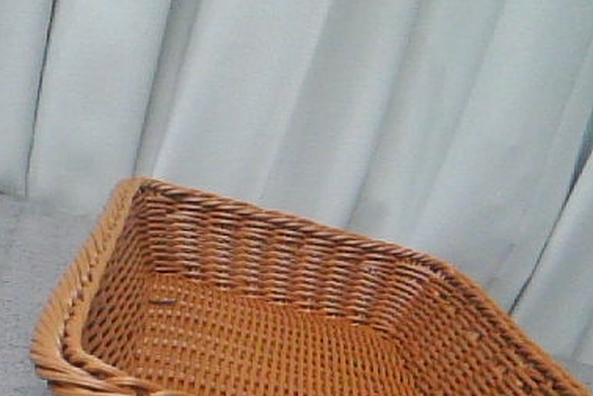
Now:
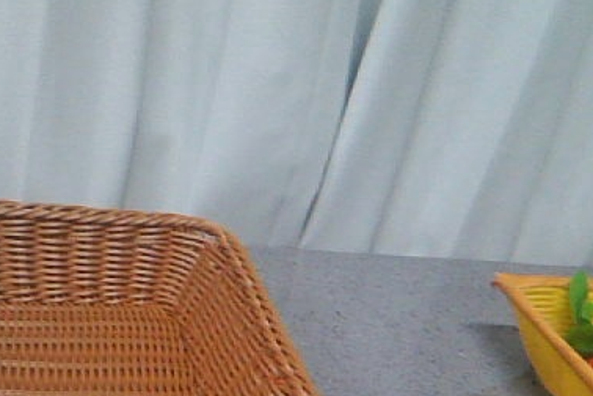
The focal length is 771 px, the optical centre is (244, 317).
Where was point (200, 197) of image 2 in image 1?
hidden
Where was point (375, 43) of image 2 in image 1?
out of view
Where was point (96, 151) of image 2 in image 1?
[323, 201]
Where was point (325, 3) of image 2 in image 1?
[564, 89]
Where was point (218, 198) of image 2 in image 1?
hidden
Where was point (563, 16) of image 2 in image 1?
out of view
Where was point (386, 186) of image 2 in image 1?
out of view
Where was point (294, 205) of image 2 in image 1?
[502, 288]
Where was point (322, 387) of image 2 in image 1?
out of view
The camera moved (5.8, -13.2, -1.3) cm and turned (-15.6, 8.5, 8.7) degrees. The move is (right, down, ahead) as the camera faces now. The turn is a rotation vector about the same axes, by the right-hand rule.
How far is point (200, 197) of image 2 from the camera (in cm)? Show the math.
In image 1: hidden, so can't triangulate
Estimated depth ≈ 62.2 cm
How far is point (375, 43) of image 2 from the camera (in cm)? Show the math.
In image 1: out of view, so can't triangulate
Estimated depth ≈ 59.1 cm
